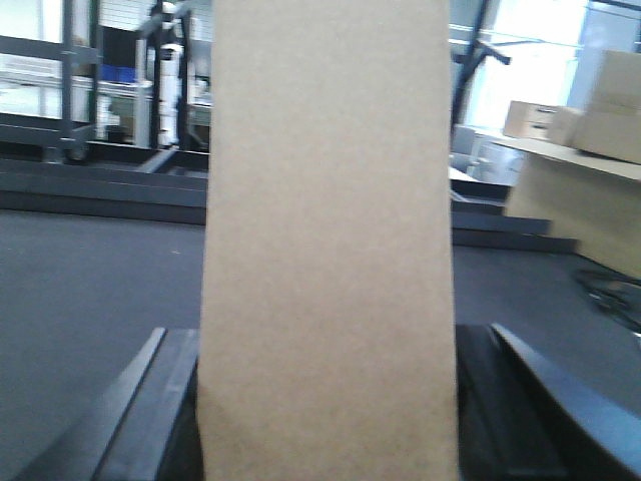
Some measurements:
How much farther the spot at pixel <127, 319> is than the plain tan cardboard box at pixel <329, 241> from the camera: 555 mm.
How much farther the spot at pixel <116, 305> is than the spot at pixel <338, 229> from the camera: 584 mm.
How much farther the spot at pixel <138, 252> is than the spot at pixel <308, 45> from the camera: 754 mm.
